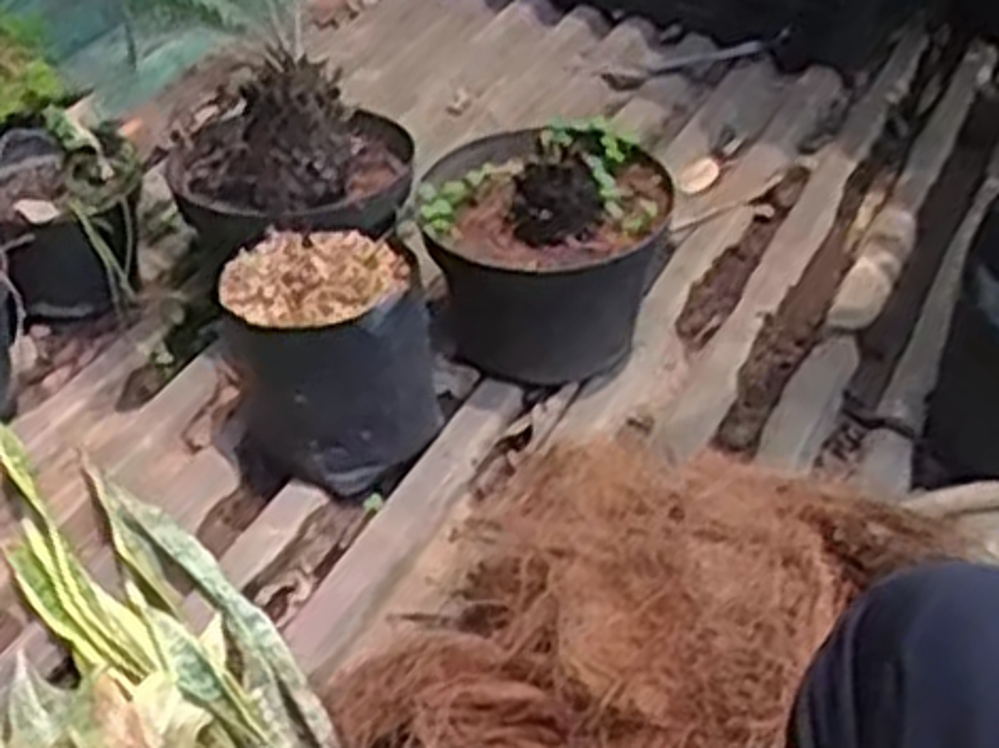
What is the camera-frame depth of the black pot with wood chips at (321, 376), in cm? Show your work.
Edges: (381, 243), (417, 453)
True size across the view ≈ 17.2 cm
Apparent size = √((417 − 381)² + (453 − 243)²) = 213 px
Focal length ≈ 1430 px
Distance = focal length × true size ÷ apparent size = 1430 × 17.2 ÷ 213 = 115.5 cm
